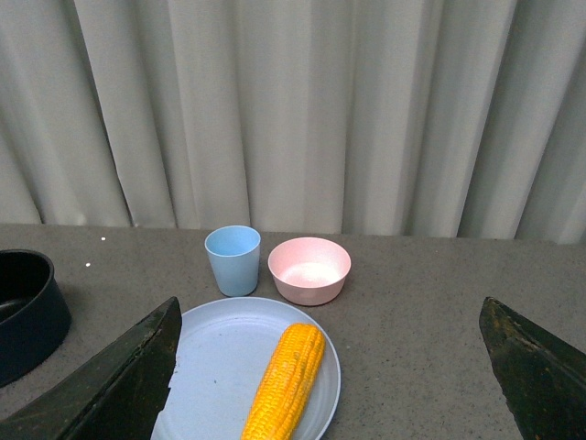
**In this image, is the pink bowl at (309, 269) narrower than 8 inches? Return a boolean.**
True

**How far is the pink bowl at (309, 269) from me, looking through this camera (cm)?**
58 centimeters

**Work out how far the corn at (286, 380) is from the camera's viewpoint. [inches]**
14 inches

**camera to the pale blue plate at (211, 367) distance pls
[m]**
0.42 meters

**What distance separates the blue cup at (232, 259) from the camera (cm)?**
48 centimeters

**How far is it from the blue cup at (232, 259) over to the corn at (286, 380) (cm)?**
18 centimeters

